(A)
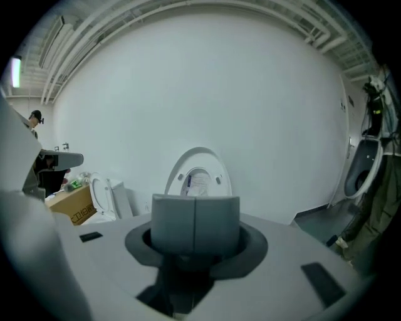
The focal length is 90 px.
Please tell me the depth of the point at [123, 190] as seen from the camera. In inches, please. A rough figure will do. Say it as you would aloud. Twenty-six inches
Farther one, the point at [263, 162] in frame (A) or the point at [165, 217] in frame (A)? The point at [263, 162] in frame (A)
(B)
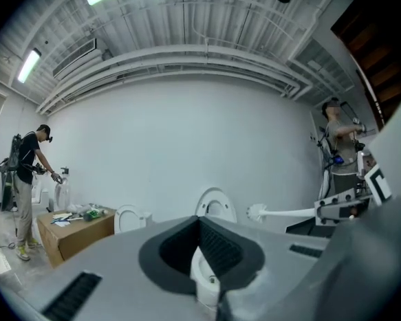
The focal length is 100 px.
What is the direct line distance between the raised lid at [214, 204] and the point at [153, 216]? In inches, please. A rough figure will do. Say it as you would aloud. Twenty-eight inches
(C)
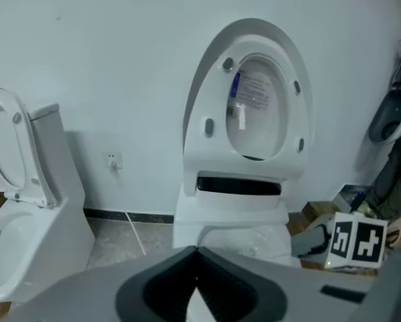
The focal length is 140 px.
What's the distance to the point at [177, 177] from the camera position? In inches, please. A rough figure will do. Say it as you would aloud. Twenty-six inches
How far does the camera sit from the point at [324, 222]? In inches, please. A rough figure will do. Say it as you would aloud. Nine inches
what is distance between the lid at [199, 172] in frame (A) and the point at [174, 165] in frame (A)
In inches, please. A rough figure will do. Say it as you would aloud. Six inches
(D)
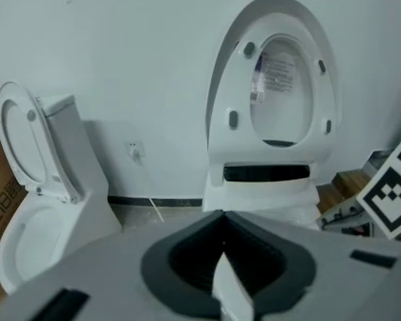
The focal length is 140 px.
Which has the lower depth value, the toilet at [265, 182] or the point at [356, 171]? The toilet at [265, 182]
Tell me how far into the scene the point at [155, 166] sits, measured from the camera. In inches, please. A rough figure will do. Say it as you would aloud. Twenty-seven inches
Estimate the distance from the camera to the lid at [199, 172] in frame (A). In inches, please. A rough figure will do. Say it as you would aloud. Twenty-four inches
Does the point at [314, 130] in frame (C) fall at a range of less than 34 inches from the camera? Yep
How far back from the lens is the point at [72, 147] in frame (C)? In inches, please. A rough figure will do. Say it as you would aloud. Twenty inches
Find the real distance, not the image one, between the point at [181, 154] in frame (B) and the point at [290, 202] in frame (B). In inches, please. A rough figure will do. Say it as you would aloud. Sixty-five inches
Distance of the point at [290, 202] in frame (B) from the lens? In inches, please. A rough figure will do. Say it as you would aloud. Forty-five inches
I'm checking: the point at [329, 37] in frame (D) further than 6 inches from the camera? Yep
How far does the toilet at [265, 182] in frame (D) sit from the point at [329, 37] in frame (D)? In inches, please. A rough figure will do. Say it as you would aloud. Twenty-four inches
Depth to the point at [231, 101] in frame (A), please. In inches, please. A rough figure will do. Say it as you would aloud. Twenty-two inches
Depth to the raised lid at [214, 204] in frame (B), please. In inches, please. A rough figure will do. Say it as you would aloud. Forty inches
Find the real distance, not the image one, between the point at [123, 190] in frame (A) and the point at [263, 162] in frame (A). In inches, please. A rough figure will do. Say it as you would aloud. Forty-five inches
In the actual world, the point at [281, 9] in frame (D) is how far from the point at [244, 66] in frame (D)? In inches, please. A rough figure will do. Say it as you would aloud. Ten inches
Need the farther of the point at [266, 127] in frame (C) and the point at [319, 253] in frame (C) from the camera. The point at [266, 127] in frame (C)
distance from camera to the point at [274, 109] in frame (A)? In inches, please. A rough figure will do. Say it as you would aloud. Twenty-one inches
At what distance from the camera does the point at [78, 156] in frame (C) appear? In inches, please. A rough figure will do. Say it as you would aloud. Twenty-one inches
